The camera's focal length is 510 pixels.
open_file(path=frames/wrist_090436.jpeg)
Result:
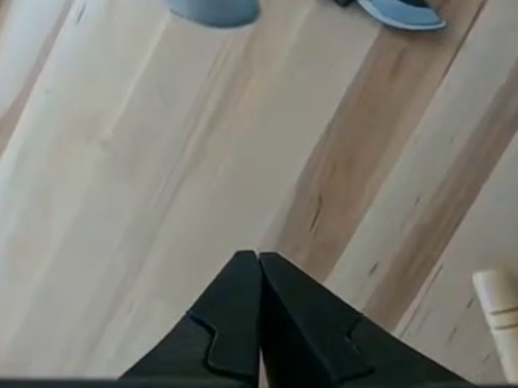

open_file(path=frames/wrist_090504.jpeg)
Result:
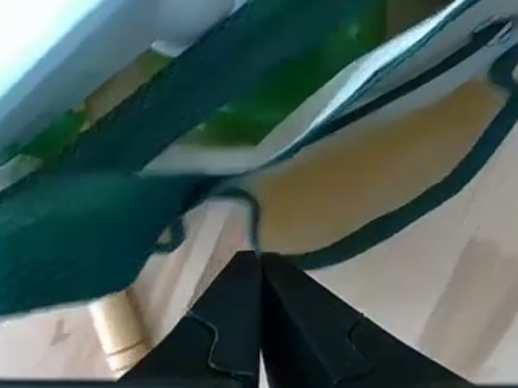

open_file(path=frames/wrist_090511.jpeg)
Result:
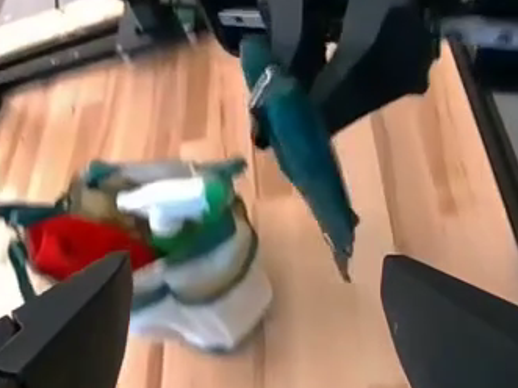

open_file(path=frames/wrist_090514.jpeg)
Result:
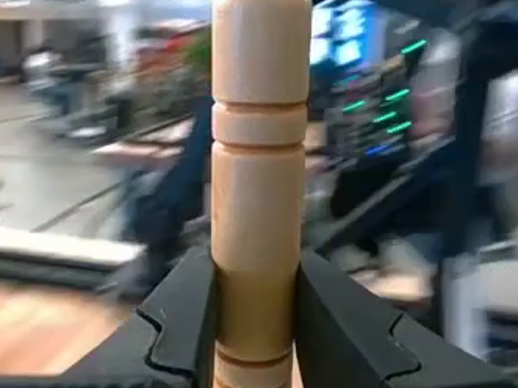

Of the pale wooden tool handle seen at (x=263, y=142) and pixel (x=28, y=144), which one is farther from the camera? pixel (x=28, y=144)
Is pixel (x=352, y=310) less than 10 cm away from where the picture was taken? yes
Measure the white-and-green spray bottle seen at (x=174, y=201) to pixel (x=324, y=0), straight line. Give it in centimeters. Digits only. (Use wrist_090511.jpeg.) 17.9
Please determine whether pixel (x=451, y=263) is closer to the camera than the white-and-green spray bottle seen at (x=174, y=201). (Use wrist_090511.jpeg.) no
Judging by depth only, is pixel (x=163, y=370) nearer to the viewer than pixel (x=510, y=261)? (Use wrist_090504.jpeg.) yes
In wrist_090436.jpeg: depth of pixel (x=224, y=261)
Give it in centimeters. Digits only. 31.7
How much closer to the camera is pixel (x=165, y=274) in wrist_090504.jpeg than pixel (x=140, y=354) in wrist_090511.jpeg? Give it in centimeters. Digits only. 25.1
